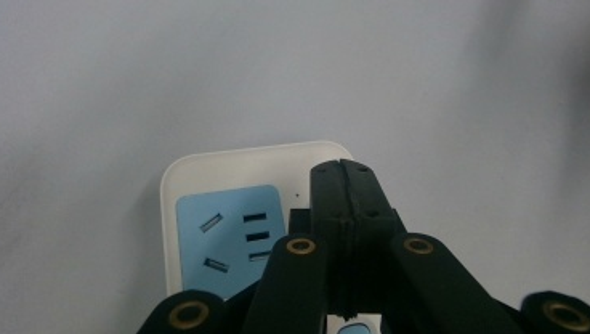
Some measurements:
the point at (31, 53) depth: 15.6 centimeters
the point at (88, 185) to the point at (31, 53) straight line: 6.8 centimeters
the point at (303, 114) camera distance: 16.8 centimeters
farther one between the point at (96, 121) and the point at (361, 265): The point at (96, 121)
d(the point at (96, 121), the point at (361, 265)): 13.1 centimeters
